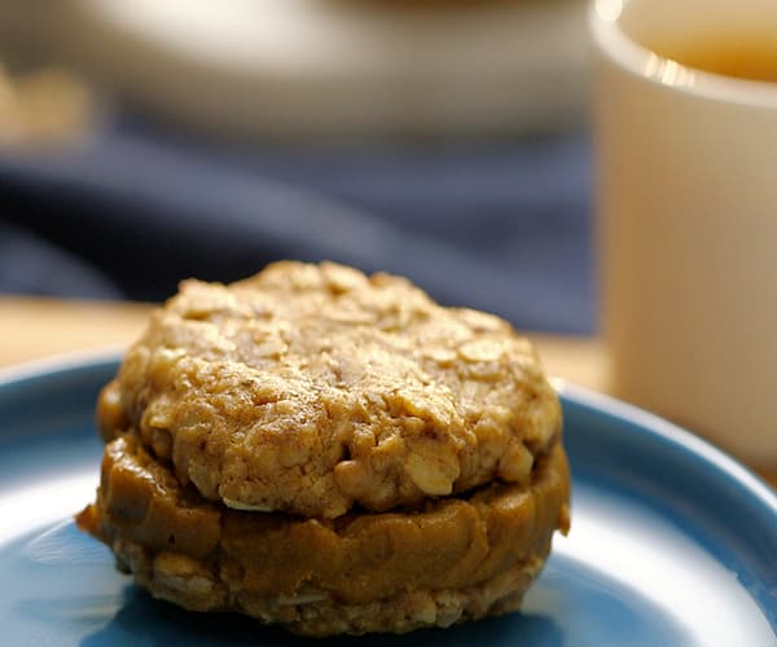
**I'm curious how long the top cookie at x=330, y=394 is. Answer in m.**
I make the top cookie at x=330, y=394 about 0.065 metres.

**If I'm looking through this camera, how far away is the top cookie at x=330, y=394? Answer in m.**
It's about 0.327 metres away.

